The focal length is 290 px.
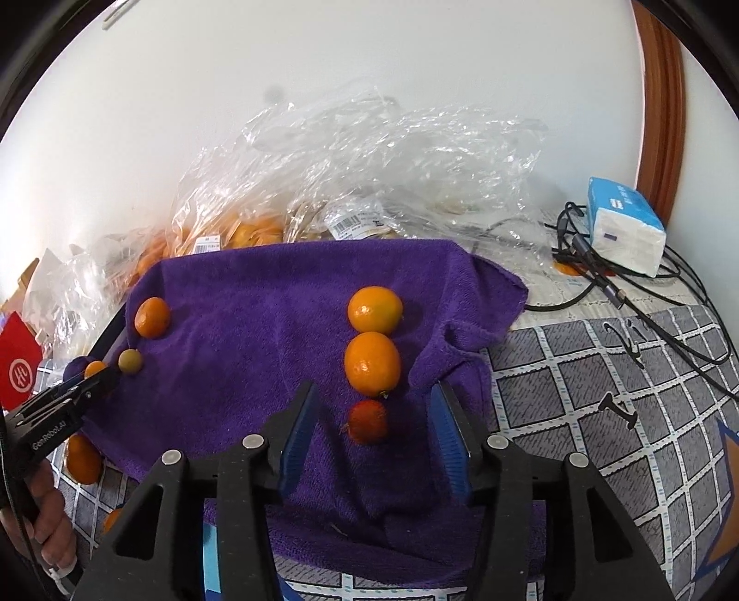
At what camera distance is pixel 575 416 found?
125 millimetres

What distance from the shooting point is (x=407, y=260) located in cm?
20.8

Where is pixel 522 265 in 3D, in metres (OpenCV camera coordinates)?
(0.132, -0.044, 0.228)

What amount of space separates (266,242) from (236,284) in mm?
56

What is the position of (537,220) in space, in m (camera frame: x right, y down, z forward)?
(0.175, -0.102, 0.259)

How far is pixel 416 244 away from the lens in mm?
206

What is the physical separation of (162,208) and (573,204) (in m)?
0.618

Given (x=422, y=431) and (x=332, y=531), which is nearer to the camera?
(x=332, y=531)

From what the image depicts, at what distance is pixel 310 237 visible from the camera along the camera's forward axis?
242 millimetres

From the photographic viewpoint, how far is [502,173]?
0.789 ft

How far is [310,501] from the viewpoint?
0.378 feet

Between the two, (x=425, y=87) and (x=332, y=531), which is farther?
(x=425, y=87)

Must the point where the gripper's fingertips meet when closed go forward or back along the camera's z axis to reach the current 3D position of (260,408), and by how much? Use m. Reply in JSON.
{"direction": "forward", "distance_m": 0.028}

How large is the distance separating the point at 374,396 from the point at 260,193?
26.8 centimetres

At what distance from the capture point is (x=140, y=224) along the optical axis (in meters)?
0.363

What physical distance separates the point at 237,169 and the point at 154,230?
0.180 meters

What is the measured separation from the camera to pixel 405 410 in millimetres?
147

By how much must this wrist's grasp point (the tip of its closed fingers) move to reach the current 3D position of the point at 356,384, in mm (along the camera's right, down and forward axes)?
(-11, 0, 18)

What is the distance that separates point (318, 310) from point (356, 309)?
48 mm

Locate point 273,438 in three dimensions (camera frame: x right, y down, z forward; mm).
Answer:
(-31, 38, 77)

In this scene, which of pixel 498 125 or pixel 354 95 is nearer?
pixel 498 125

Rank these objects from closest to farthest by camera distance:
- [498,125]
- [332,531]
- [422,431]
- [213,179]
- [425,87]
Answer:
[332,531], [422,431], [498,125], [425,87], [213,179]

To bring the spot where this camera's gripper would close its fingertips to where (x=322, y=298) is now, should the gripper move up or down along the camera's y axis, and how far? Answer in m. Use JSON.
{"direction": "up", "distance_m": 0.049}

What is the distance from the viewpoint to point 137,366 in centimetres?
18.2

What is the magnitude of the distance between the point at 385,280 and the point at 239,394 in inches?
5.23

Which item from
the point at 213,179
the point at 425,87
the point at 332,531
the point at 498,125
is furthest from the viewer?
the point at 213,179

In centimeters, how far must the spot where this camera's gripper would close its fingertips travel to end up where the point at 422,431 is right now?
3.4
